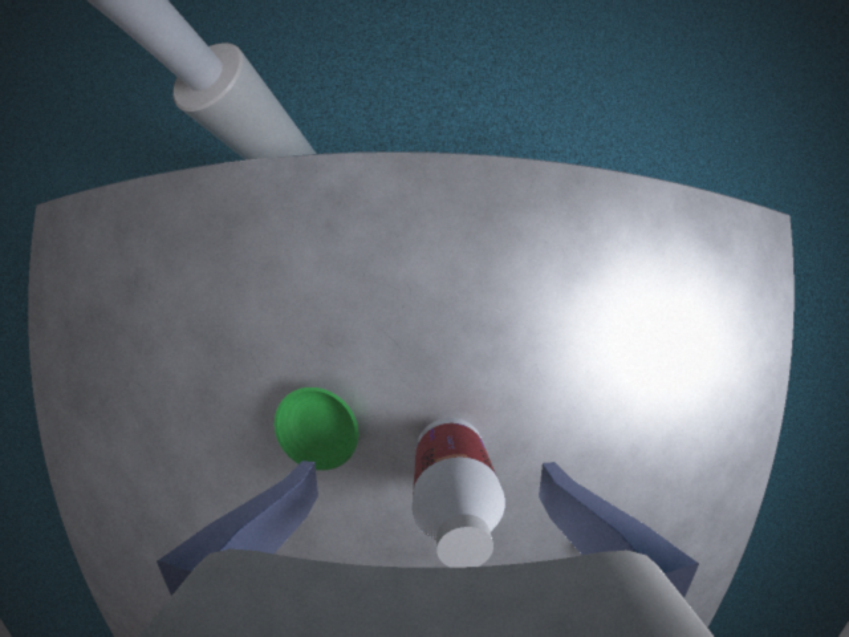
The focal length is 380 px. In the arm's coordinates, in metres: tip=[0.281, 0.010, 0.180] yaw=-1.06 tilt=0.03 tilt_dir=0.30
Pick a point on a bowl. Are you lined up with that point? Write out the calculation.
Bowl: pixel (316, 427)
Going straight down, the gripper lands at: (427, 384)
Error right in the picture ≈ -0.099 m
Error up in the picture ≈ -0.041 m
Picture right, in the arm's axes = (cos(yaw), sin(yaw)) = (cos(-1.06), sin(-1.06)) = (0.489, -0.872)
Picture up, in the arm's axes = (-sin(yaw), cos(yaw)) = (0.872, 0.489)
Move = error right × picture right + error up × picture up = -0.099 × (0.489, -0.872) + (-0.041) × (0.872, 0.489) = (-0.084, 0.066) m
New position = tip + move = (0.281, 0.010) + (-0.084, 0.066) = (0.197, 0.076) m
Length of the move = √((-0.084)² + 0.066²) = 0.107 m
Lined up (within 0.02 m)? 0.107 ≥ 0.02, so no
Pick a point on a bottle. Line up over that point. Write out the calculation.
Bottle: pixel (457, 493)
Going straight down, the gripper lands at: (427, 384)
Error right in the picture ≈ 0.017 m
Error up in the picture ≈ -0.039 m
Picture right, in the arm's axes = (cos(yaw), sin(yaw)) = (cos(-1.06), sin(-1.06)) = (0.489, -0.872)
Picture up, in the arm's axes = (-sin(yaw), cos(yaw)) = (0.872, 0.489)
Move = error right × picture right + error up × picture up = 0.017 × (0.489, -0.872) + (-0.039) × (0.872, 0.489) = (-0.026, -0.034) m
New position = tip + move = (0.281, 0.010) + (-0.026, -0.034) = (0.255, -0.024) m
Length of the move = √((-0.026)² + (-0.034)²) = 0.043 m
Lined up before moving (within 0.02 m)? 0.043 ≥ 0.02, so no
